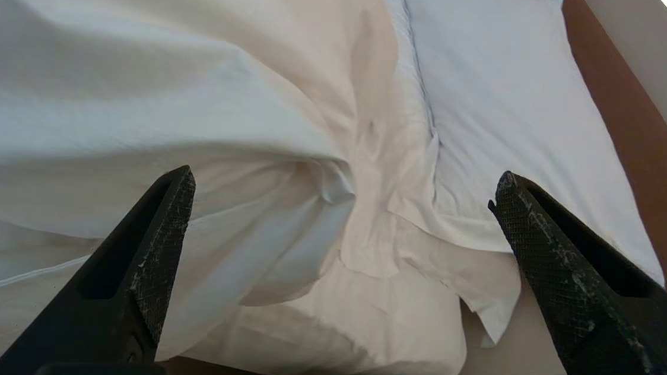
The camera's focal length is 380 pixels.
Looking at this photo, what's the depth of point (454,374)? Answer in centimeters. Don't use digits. seventy centimetres
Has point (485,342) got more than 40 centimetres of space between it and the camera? yes
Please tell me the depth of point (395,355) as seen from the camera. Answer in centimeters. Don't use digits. fifty-six centimetres
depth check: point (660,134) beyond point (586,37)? no
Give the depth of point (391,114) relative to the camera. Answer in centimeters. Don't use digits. sixty-seven centimetres
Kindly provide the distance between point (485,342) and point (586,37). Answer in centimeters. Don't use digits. seventy-eight centimetres
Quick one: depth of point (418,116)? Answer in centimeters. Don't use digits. seventy-two centimetres
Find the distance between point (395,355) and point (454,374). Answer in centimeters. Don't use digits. twenty-one centimetres
